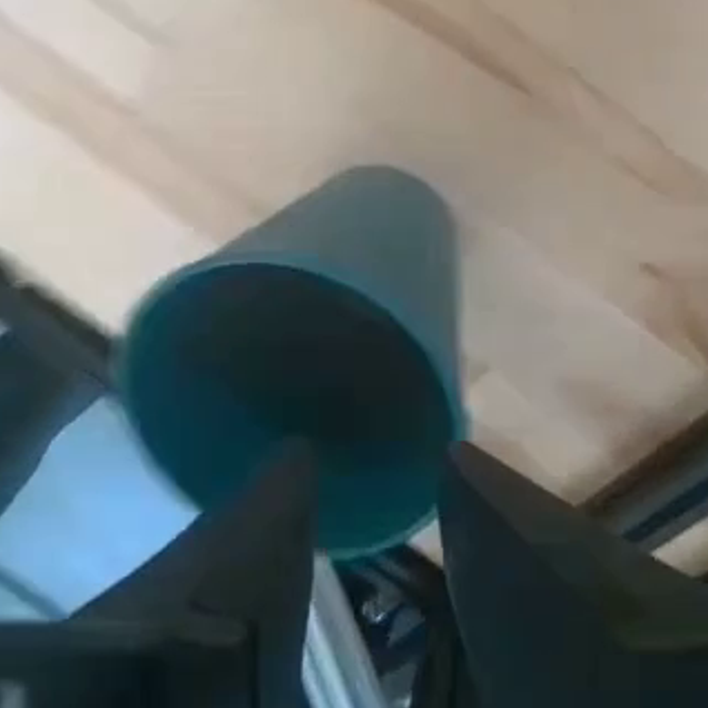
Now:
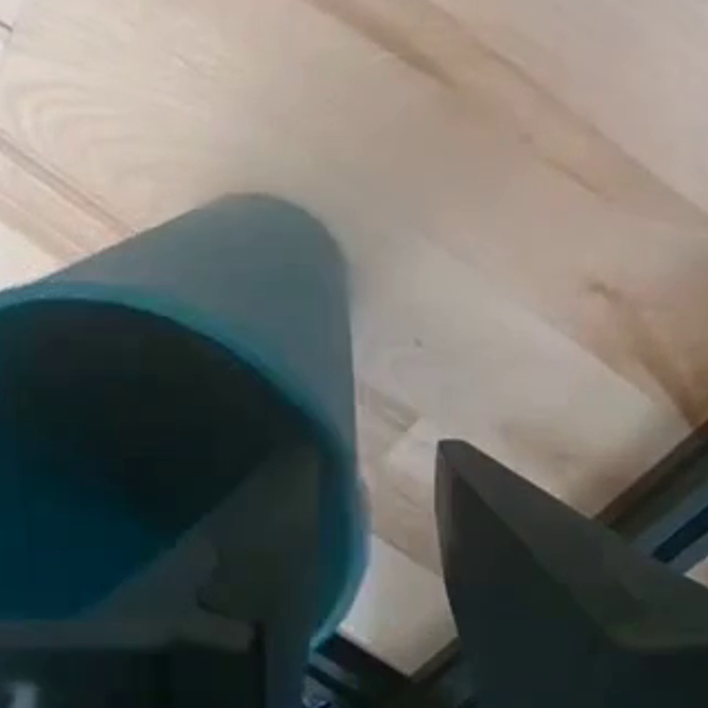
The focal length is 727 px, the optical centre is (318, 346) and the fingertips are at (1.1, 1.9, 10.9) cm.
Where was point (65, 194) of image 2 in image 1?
[202, 172]
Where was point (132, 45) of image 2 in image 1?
[261, 55]
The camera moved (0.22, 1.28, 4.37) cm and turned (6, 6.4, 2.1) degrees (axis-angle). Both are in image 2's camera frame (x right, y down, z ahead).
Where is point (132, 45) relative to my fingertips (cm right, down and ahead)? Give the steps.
Match in image 1: (261, 55)
Lens distortion: small
Without the rotation = (261, 55) rotated by (-6, -6.4, -2.1) degrees = (173, 140)
Disparity in y = 140 - 45 = 95 px
Pixels from centre = 140 - 346 = -206 px
Depth = (focal length * move down - pixels from centre * move ahead) / disparity = (727 * 1.28 - (-206) * 4.37) / 95 = (930.56 - (-900.22)) / 95 = 1830.78 / 95 = 19.3 cm
Right of the camera = (x - centre x) * depth / focal length = (132 - 318) * 19.3 / 727 = -4.9 cm
Down from the camera = (y - centre y) * depth / focal length = (45 - 346) * 19.3 / 727 = -8.0 cm
From the fingertips = (right, down, depth) - fingertips = (-4.9, -8.0, 19.3) - (1.1, 1.9, 10.9) = (-6.0, -9.9, 8.4) cm
Would the fingertips close on that exact spot? no
